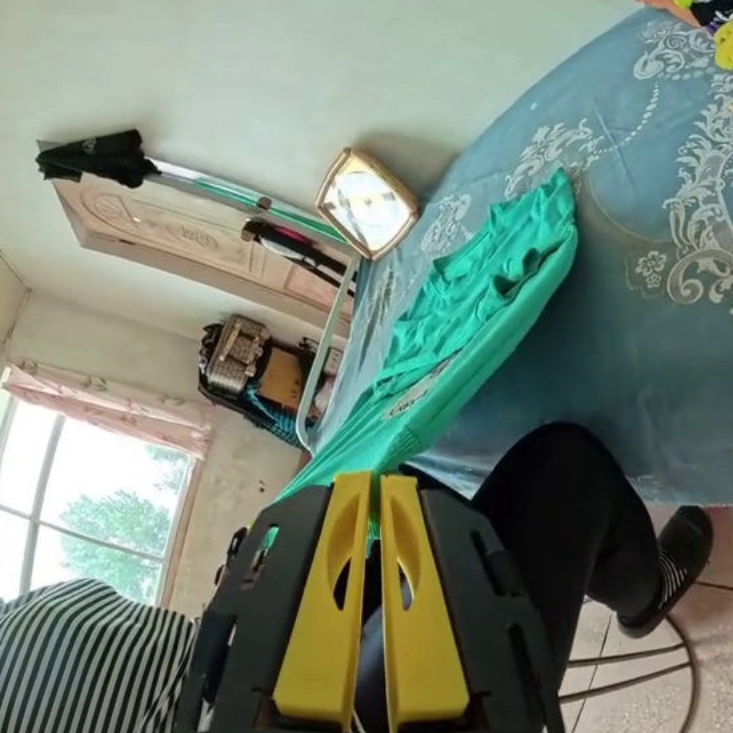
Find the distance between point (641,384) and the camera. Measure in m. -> About 0.376 metres from the camera.
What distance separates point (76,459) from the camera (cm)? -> Maybe 350.0 centimetres.
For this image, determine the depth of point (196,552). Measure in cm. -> Its depth is about 347.8 centimetres.
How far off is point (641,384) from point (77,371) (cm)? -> I'd say 477.8 centimetres.
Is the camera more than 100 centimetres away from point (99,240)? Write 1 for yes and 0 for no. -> 1
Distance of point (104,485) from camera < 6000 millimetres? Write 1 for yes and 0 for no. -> 1
